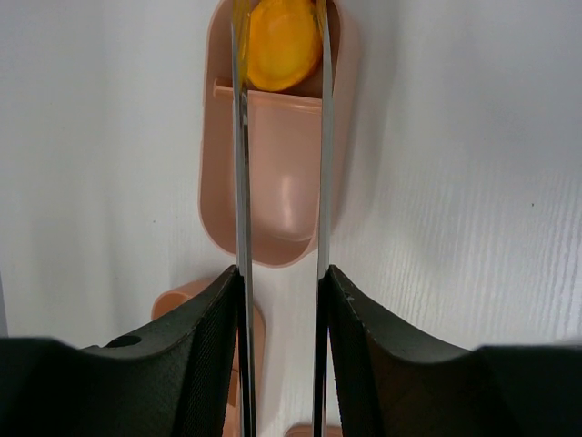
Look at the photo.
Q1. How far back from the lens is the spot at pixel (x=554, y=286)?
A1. Approximately 8.4 inches.

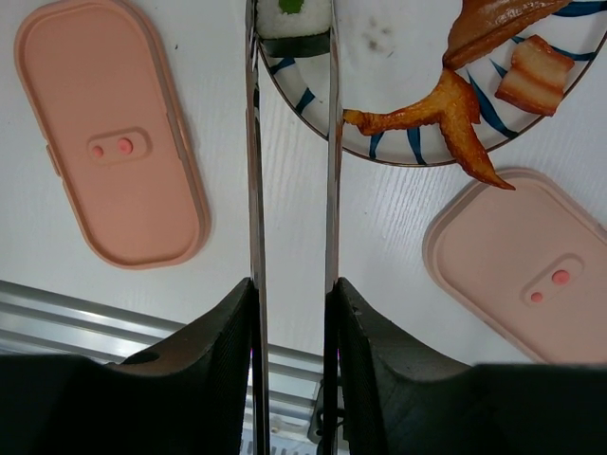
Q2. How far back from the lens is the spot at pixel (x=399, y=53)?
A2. Approximately 7.9 inches.

